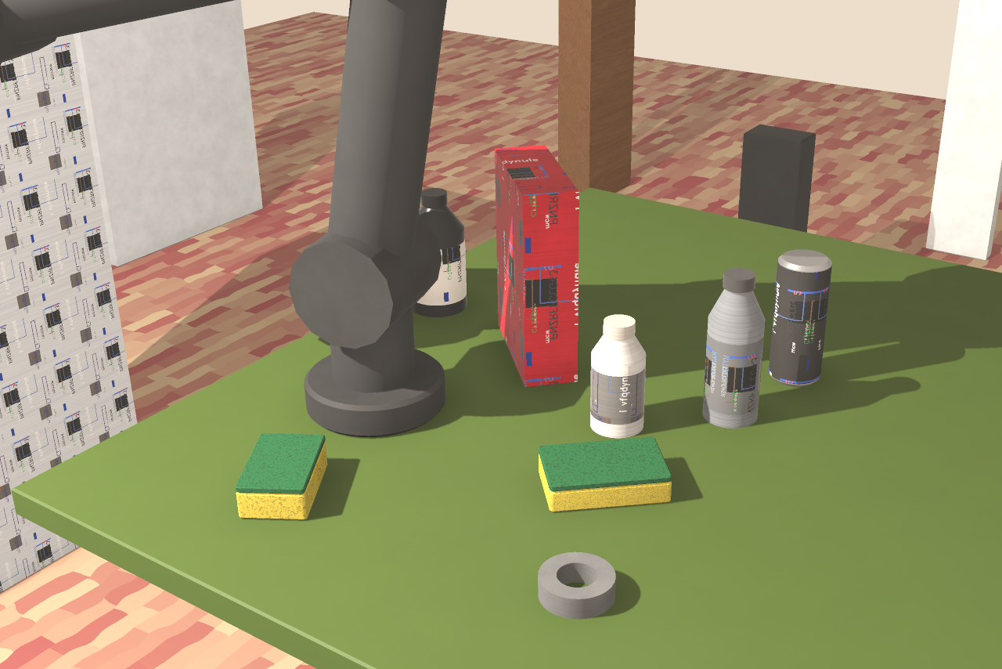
Between the can at column 799, row 316 and pixel column 546, row 139, the greater distance from the camera belongs to pixel column 546, row 139.
The actual distance between the bottle at column 734, row 353 and pixel column 546, row 139 is close to 3.82 m.
Comparing pixel column 192, row 122 and the bottle at column 734, row 353, the smaller distance from the camera belongs to the bottle at column 734, row 353.
From where the picture was taken, the box at column 537, row 264 is about 1.25 m away.
Checking pixel column 818, row 326 against pixel column 429, row 311, the one with less depth is pixel column 818, row 326.
Comparing how far pixel column 122, row 604 and pixel column 866, row 553 are from the camera, the nearer is pixel column 866, row 553.
The estimated depth of pixel column 845, row 637 from the camera is 0.94 m.
